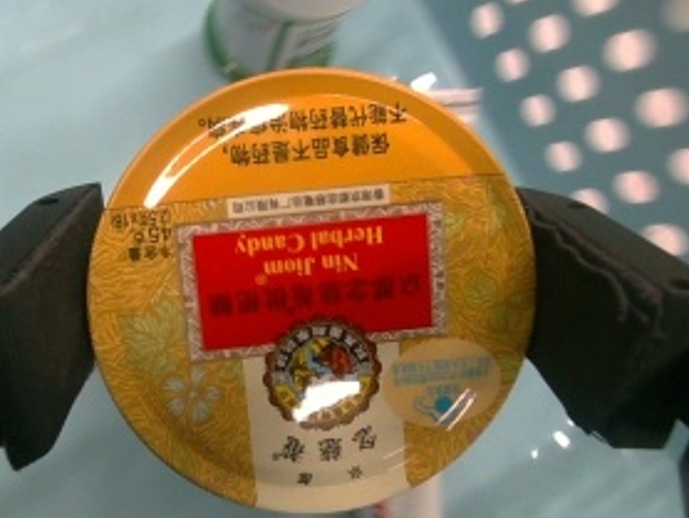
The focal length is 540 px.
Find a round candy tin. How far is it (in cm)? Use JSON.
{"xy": [313, 263], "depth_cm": 7.6}
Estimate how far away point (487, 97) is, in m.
0.166
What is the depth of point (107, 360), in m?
0.076
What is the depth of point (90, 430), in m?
0.147
